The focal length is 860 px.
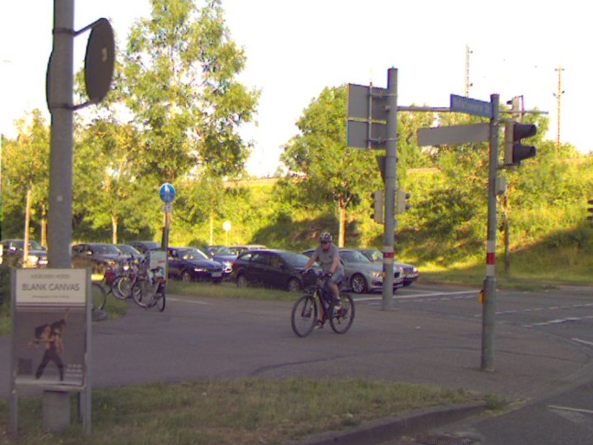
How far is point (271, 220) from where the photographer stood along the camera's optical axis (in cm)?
6852

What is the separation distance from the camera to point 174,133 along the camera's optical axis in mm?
25900

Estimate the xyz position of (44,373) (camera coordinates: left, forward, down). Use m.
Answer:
(1.90, 6.27, 1.10)

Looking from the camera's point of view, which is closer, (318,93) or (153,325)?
(153,325)

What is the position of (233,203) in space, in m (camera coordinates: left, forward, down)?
(5.64, 74.69, -1.54)

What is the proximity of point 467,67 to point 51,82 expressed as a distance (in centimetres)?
5970

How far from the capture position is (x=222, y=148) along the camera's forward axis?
2937 cm

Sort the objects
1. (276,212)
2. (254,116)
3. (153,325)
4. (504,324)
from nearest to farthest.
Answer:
(153,325)
(504,324)
(254,116)
(276,212)

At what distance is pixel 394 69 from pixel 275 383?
1575 cm

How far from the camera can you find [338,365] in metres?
10.8

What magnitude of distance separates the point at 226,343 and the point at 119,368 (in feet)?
9.92

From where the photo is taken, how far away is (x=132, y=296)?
825 inches

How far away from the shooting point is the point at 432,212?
194 ft

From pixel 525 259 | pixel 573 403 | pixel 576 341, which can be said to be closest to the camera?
pixel 573 403

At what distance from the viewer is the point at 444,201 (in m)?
59.2

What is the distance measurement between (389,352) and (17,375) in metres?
6.96

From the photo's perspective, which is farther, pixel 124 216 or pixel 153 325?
pixel 124 216

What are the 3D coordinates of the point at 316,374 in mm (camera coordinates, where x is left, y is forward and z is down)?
(-189, 9673, 1620)

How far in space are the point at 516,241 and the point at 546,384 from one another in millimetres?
42077

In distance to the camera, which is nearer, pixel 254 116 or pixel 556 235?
pixel 254 116

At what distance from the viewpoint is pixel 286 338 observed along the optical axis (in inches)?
525

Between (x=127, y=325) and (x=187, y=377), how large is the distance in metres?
4.70

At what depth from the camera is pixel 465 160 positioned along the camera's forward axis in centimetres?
4566
